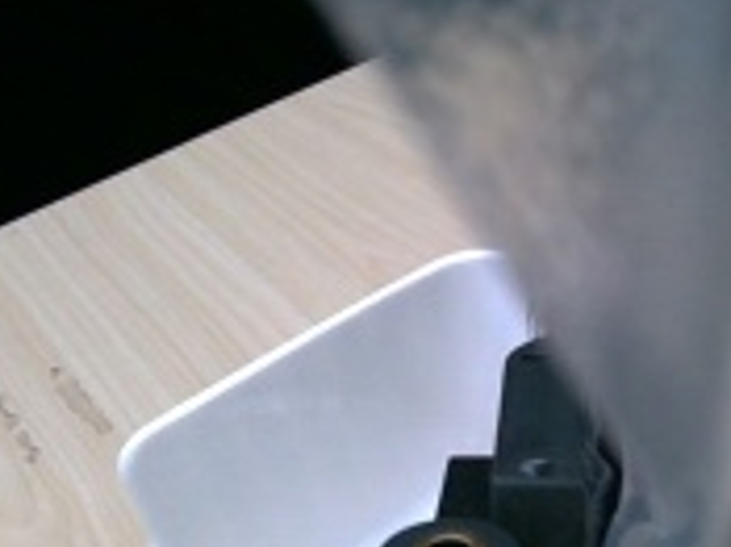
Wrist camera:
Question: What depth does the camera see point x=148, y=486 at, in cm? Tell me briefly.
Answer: 23.7 cm, roughly.

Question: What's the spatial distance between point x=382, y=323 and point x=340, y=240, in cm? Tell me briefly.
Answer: It comes to 18.1 cm.

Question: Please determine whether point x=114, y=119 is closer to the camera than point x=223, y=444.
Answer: no

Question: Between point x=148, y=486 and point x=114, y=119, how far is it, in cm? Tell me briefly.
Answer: The distance is about 43.2 cm.

